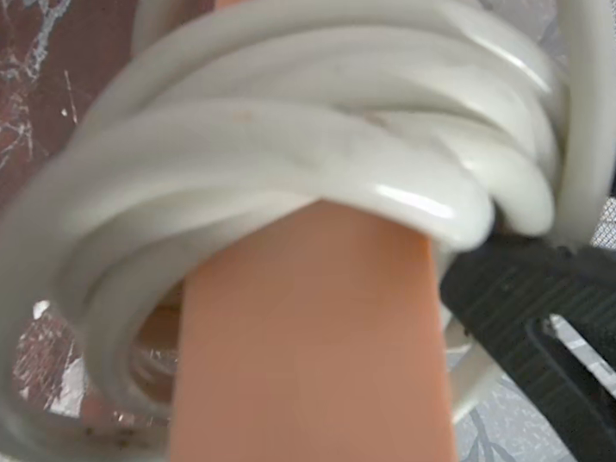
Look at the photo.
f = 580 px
Distance between the spot at pixel 505,252 and the spot at pixel 187,371 please
Report lengths in centimeters.

5.2

what depth is the spot at pixel 560,311 at
Report lengths in centimeters.

9.2

How far into the scene is the spot at pixel 186,379, counting from the camera? Report lengths in centimeters.

6.5

The spot at pixel 505,252 vs the spot at pixel 187,371: how much deeper into the scene is the first? Report lengths in centimeters.

2.5

